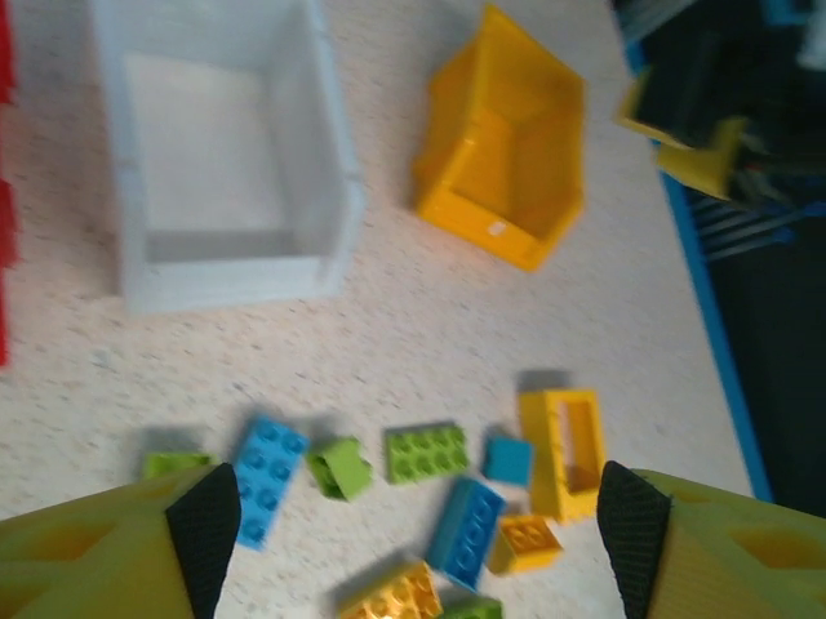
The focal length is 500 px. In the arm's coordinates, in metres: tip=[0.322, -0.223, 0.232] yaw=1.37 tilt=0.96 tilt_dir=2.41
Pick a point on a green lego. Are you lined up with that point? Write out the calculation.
Green lego: pixel (426, 451)
Where the gripper would land if it went straight down: (179, 477)
Error right in the picture ~ 0.154 m
Error up in the picture ~ 0.017 m
Picture right, in the arm's axes = (cos(yaw), sin(yaw)) = (cos(1.37), sin(1.37)) = (0.199, 0.980)
Picture up, in the arm's axes = (-sin(yaw), cos(yaw)) = (-0.980, 0.199)
Move = error right * picture right + error up * picture up = 0.154 * (0.199, 0.980) + 0.017 * (-0.980, 0.199) = (0.014, 0.154) m
Goal = tip + move = (0.322, -0.223) + (0.014, 0.154) = (0.336, -0.069) m
Distance to move = sqrt(0.014**2 + 0.154**2) = 0.155 m
Lined up (within 0.02 m)? 0.155 >= 0.02, so no
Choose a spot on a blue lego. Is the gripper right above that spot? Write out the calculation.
Blue lego: pixel (269, 479)
Where the gripper would land if it went straight down: (179, 477)
Error right in the picture ~ 0.042 m
Error up in the picture ~ -0.001 m
Picture right, in the arm's axes = (cos(yaw), sin(yaw)) = (cos(1.37), sin(1.37)) = (0.199, 0.980)
Picture up, in the arm's axes = (-sin(yaw), cos(yaw)) = (-0.980, 0.199)
Move = error right * picture right + error up * picture up = 0.042 * (0.199, 0.980) + (-0.001) * (-0.980, 0.199) = (0.009, 0.041) m
Goal = tip + move = (0.322, -0.223) + (0.009, 0.041) = (0.331, -0.182) m
Distance to move = sqrt(0.009**2 + 0.041**2) = 0.042 m
Lined up (within 0.02 m)? 0.042 >= 0.02, so no
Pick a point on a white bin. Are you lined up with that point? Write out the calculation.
White bin: pixel (226, 169)
Where the gripper would land if it went straight down: (179, 477)
Error right in the picture ~ 0.001 m
Error up in the picture ~ 0.188 m
Picture right, in the arm's axes = (cos(yaw), sin(yaw)) = (cos(1.37), sin(1.37)) = (0.199, 0.980)
Picture up, in the arm's axes = (-sin(yaw), cos(yaw)) = (-0.980, 0.199)
Move = error right * picture right + error up * picture up = 0.001 * (0.199, 0.980) + 0.188 * (-0.980, 0.199) = (-0.184, 0.038) m
Goal = tip + move = (0.322, -0.223) + (-0.184, 0.038) = (0.138, -0.185) m
Distance to move = sqrt((-0.184)**2 + 0.038**2) = 0.188 m
Lined up (within 0.02 m)? 0.188 >= 0.02, so no
